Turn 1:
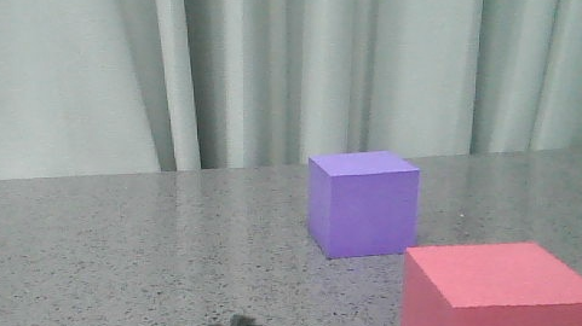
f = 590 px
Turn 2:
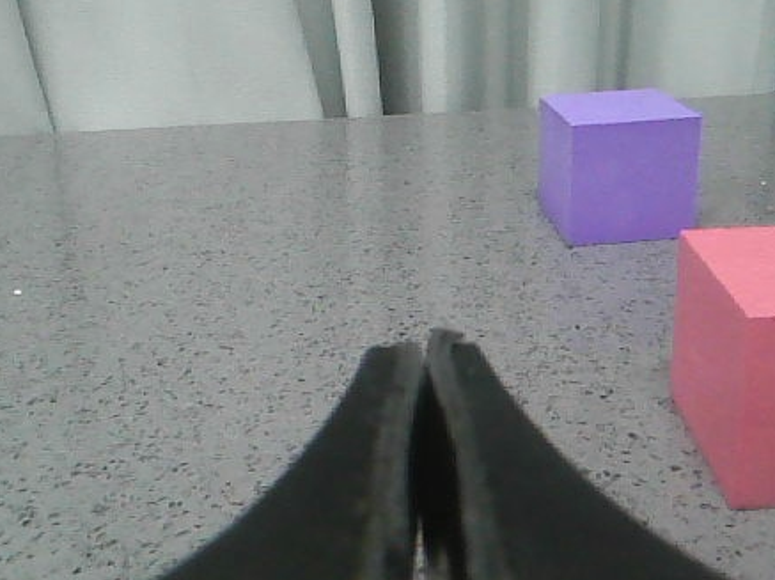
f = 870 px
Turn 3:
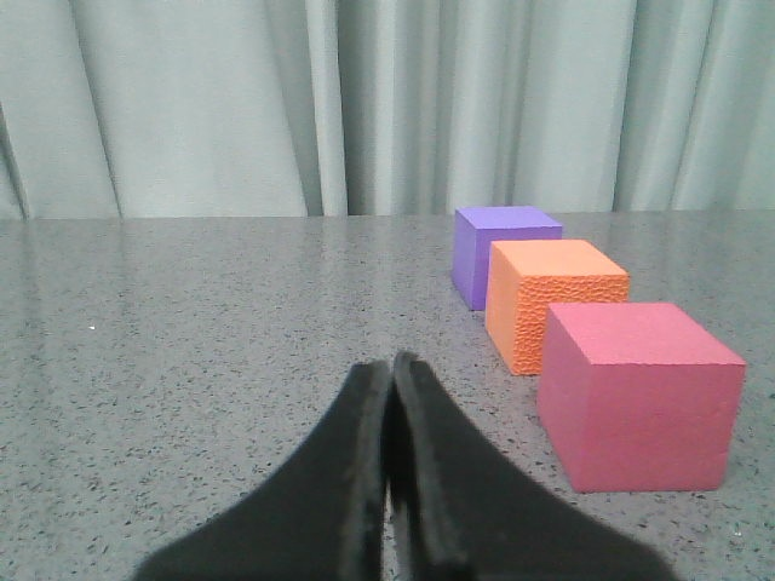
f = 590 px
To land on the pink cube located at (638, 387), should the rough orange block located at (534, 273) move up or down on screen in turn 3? down
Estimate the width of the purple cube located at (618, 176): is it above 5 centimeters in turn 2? yes
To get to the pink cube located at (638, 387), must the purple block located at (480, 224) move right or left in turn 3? right
